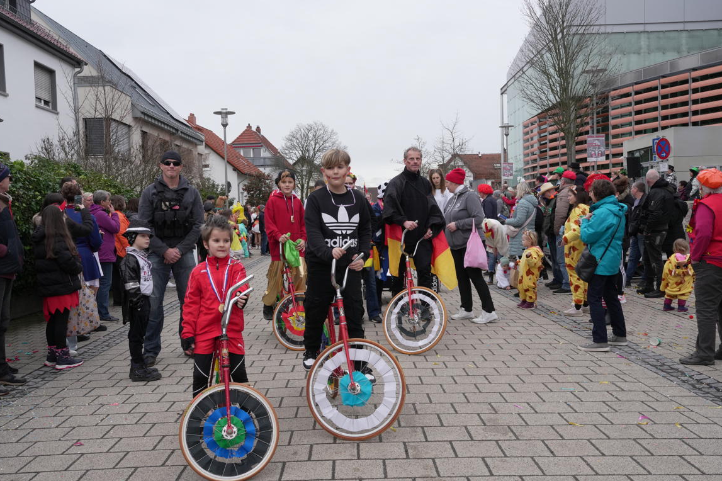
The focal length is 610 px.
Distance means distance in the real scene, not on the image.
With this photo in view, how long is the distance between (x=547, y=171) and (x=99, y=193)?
39.8 m

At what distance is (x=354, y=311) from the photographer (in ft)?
15.7

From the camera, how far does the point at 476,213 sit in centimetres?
808

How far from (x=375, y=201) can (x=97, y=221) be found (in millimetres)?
4841

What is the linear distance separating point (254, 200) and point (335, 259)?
3619 cm

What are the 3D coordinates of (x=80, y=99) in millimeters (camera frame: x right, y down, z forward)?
(-11905, -5991, 25789)

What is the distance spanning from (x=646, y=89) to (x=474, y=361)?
1257 inches

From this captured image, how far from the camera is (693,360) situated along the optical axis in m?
5.97

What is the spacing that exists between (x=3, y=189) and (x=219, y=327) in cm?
297

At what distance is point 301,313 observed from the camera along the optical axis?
696 centimetres

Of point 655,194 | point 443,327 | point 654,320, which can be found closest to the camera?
point 443,327

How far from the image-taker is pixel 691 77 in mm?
31158

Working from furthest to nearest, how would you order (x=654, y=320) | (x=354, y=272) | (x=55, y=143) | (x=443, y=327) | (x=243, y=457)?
(x=55, y=143) > (x=654, y=320) > (x=443, y=327) > (x=354, y=272) > (x=243, y=457)

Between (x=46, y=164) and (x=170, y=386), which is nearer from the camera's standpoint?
(x=170, y=386)

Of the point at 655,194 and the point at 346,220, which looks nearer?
the point at 346,220

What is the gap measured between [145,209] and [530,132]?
155ft

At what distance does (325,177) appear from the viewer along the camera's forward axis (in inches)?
190

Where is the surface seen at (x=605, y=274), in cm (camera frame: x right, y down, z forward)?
(256, 36, 649)

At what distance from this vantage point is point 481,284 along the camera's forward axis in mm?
8115

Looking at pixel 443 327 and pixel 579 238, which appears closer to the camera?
pixel 443 327

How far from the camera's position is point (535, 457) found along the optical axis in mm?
3772

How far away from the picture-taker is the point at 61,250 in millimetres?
6062

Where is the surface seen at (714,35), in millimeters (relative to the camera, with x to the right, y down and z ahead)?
(22812, -13214, 40330)
